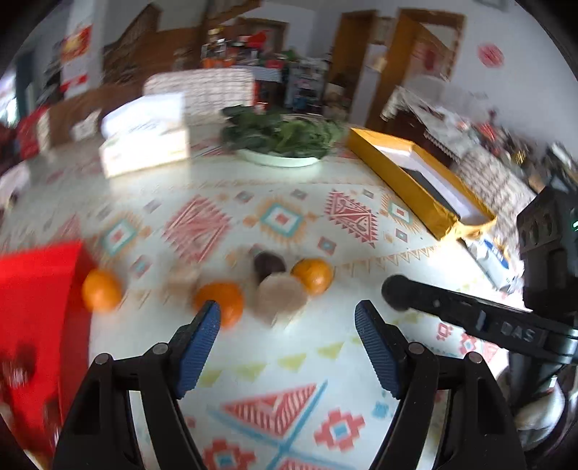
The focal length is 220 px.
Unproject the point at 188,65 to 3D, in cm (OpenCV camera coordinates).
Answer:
(-138.1, -245.0, 208.3)

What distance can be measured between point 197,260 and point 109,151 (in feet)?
0.758

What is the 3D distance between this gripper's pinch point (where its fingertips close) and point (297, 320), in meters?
0.045

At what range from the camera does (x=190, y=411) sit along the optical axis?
0.104m

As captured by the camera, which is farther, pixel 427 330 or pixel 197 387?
pixel 427 330

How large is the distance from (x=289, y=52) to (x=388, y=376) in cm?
496.0

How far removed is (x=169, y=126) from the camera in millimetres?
265

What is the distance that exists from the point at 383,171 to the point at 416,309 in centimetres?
30.6

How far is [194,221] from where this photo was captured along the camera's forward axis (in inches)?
8.71

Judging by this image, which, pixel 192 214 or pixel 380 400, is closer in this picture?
pixel 380 400

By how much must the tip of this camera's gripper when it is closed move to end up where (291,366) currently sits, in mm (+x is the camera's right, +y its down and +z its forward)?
(3, 52, 10)

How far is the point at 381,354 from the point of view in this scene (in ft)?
0.249

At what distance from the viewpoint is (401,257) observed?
236mm

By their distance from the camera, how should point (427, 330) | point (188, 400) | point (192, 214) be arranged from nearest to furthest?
point (188, 400), point (427, 330), point (192, 214)

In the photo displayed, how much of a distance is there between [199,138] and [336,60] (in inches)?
149.33

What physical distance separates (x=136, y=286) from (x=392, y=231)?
295mm

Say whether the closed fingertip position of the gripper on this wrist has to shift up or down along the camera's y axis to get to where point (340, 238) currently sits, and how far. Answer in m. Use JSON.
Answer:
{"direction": "up", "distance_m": 0.041}

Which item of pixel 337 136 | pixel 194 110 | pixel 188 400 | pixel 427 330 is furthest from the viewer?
pixel 194 110

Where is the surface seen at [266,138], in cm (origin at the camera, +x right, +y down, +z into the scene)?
(-3.3, -16.0, 31.1)

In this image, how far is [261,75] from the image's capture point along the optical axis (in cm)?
209.1

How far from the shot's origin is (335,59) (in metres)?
2.685

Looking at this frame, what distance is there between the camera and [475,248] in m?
0.261

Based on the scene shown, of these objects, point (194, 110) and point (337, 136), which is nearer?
point (337, 136)

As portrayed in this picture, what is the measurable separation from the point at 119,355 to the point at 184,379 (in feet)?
0.359

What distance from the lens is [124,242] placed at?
0.184 meters

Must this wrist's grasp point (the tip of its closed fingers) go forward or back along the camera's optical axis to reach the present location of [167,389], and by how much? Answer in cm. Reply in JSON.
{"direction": "back", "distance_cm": 8.0}

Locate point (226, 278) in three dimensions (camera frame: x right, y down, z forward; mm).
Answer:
(-52, 29, 182)
